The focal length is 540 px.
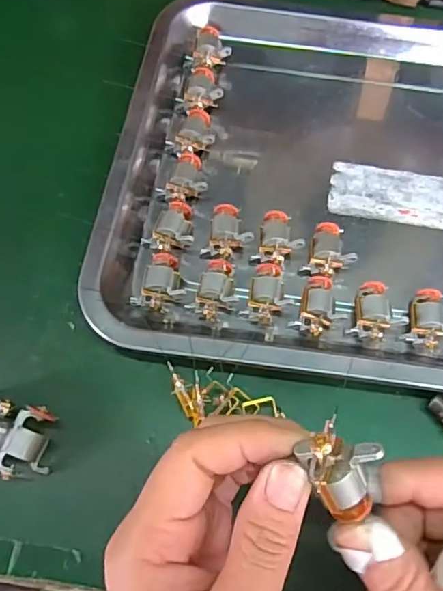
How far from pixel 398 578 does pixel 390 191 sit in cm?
23.1

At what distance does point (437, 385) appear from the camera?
0.872 feet

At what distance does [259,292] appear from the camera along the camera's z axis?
294 mm

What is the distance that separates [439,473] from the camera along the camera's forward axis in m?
0.174

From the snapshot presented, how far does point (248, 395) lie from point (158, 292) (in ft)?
0.245

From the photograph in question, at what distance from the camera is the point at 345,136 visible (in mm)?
593

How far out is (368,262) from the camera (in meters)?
0.622

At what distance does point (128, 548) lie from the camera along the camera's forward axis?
0.173 meters

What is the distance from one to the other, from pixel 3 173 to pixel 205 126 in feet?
0.428

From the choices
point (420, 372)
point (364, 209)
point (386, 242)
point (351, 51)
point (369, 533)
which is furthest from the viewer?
point (386, 242)

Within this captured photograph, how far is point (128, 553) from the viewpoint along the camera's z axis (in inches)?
6.76

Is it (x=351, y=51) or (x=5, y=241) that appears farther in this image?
(x=351, y=51)

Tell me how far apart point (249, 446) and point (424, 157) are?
0.503 metres

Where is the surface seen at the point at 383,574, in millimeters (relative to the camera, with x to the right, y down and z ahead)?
(53, 90, 168)

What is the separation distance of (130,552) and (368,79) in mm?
434

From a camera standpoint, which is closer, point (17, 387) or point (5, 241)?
point (17, 387)

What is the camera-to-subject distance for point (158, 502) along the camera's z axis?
0.569 feet

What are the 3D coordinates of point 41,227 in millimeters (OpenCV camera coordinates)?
(-104, -39, 331)

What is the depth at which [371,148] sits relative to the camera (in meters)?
0.598

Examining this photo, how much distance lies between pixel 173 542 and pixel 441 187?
0.264m

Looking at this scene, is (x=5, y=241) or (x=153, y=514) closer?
(x=153, y=514)

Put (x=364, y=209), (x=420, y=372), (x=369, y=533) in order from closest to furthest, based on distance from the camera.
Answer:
(x=369, y=533) < (x=420, y=372) < (x=364, y=209)

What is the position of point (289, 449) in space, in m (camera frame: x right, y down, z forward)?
(0.023, 0.049, 0.171)
